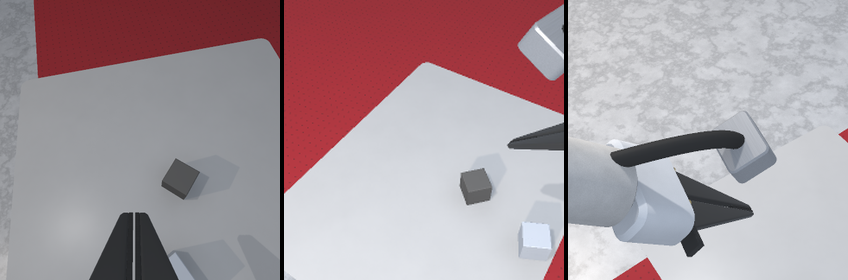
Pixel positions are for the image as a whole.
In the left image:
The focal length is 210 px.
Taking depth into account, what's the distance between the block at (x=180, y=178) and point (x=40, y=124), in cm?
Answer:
The actual distance between the block at (x=180, y=178) and point (x=40, y=124) is close to 22.5 cm.
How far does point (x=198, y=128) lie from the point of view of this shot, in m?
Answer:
Relative to the camera, point (x=198, y=128) sits at a depth of 0.305 m.
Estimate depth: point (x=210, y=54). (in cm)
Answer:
Point (x=210, y=54) lies at roughly 36.1 cm from the camera.
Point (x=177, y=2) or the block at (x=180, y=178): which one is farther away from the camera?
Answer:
Of point (x=177, y=2) and the block at (x=180, y=178), the more remote from the camera is point (x=177, y=2).
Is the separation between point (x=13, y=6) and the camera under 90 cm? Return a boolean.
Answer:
false
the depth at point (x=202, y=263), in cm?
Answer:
The z-distance from the camera to point (x=202, y=263) is 23.6 cm.
